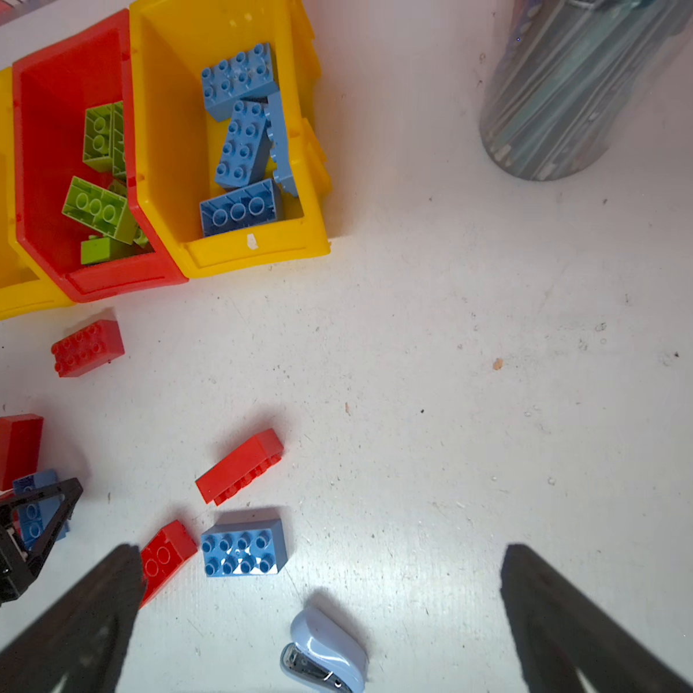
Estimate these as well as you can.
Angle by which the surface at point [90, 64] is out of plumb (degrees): 2°
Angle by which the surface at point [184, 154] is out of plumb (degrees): 7°
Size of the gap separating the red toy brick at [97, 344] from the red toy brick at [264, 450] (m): 0.139 m
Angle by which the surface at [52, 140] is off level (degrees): 89°
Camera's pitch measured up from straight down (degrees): 15°
